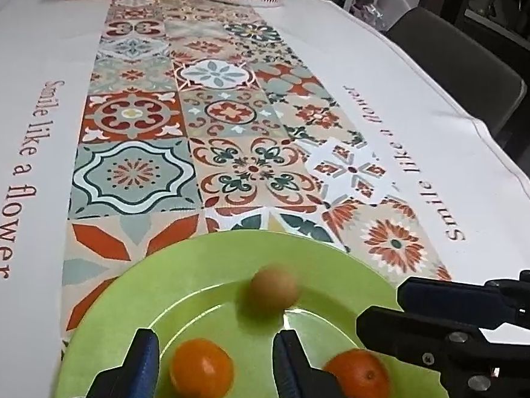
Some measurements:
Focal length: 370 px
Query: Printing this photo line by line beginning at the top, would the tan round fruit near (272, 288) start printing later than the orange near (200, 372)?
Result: No.
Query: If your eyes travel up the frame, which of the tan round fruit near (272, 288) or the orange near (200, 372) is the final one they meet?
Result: The tan round fruit.
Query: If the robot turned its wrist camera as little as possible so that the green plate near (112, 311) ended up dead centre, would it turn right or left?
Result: Left.
